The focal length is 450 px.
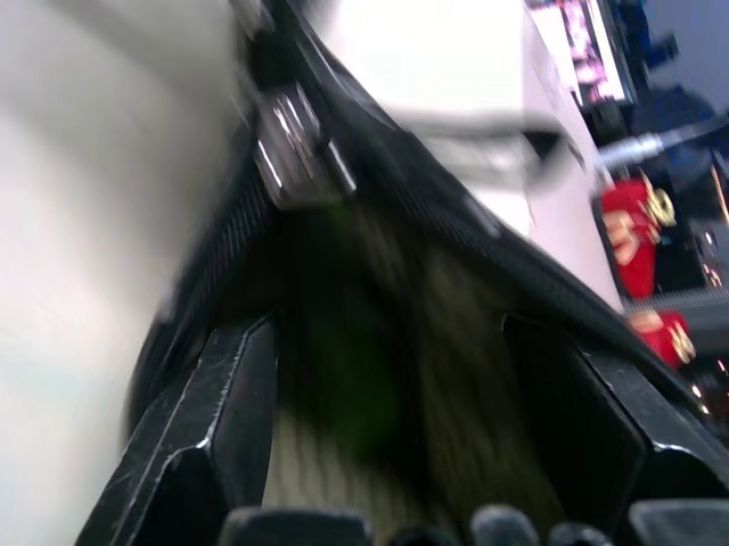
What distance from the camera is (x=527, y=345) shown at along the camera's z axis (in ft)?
0.28

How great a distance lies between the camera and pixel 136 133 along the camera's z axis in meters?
0.13

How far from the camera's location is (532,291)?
0.08 meters

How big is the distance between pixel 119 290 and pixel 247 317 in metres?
0.06

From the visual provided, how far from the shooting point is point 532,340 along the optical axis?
8.3 centimetres

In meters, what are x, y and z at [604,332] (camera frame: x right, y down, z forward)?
(0.039, 0.010, 0.072)

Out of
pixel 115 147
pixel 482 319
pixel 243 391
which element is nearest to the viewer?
pixel 243 391

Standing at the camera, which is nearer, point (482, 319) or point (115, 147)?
point (482, 319)

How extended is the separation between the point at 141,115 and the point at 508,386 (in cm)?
12.7

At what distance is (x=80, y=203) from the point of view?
0.381 feet

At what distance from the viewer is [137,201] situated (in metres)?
0.13

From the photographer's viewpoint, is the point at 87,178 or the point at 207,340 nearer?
the point at 207,340

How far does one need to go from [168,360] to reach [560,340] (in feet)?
0.21

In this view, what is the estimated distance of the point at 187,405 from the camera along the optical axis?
63mm

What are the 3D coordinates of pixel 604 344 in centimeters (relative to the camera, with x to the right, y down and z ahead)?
(3.9, 1.1, 7.2)

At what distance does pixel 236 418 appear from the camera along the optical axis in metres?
0.07

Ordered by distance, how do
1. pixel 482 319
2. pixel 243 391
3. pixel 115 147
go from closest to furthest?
pixel 243 391 → pixel 482 319 → pixel 115 147

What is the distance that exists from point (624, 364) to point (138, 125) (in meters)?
0.14

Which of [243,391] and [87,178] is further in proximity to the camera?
[87,178]

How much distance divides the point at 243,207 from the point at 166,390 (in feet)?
0.12

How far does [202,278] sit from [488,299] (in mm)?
54

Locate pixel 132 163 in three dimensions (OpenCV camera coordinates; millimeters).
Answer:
(-66, -32, 130)

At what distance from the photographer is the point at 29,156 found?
10.9cm
